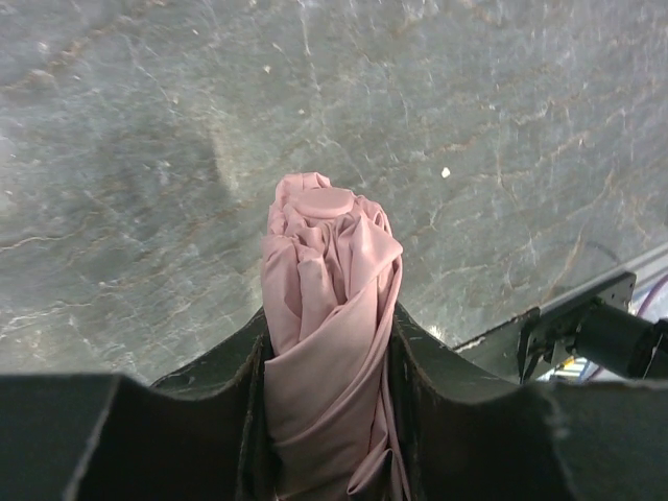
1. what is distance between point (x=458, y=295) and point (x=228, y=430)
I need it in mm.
Around 279 millimeters
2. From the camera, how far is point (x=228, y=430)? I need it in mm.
Around 65 millimeters
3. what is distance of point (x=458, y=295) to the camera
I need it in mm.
Around 321 millimeters
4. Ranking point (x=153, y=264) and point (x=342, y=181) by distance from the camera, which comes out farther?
Point (x=342, y=181)
